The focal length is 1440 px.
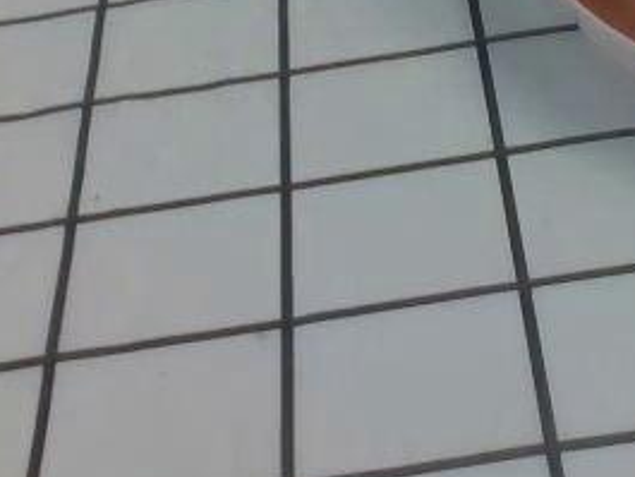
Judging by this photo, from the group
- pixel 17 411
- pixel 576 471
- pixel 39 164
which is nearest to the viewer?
pixel 576 471

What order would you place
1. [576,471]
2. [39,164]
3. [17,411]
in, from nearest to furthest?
[576,471], [17,411], [39,164]

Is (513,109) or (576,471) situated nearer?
(576,471)

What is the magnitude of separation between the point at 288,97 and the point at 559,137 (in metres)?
0.067

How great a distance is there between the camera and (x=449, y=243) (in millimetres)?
295

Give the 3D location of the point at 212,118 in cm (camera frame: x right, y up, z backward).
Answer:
(-2.5, 2.8, -33.9)

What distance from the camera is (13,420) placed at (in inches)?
11.33

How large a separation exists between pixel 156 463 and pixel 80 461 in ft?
0.050

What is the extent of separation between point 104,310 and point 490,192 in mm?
83

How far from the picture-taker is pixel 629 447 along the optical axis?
0.827 feet

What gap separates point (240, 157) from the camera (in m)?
0.328

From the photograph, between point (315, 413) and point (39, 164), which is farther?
point (39, 164)

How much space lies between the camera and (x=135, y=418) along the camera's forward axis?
28.2 cm

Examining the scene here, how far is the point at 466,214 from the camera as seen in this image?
0.984 feet

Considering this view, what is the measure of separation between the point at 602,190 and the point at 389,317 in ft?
0.173

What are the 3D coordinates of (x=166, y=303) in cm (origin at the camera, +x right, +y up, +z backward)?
(-3.1, -1.3, -30.0)

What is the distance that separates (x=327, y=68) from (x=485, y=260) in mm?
77

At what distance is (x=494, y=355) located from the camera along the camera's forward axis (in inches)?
10.72

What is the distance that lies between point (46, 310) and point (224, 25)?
0.095m

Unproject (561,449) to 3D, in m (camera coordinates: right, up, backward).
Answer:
(0.043, -0.037, -0.255)

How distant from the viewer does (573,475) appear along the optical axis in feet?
0.823

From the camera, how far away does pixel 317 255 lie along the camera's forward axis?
0.301m
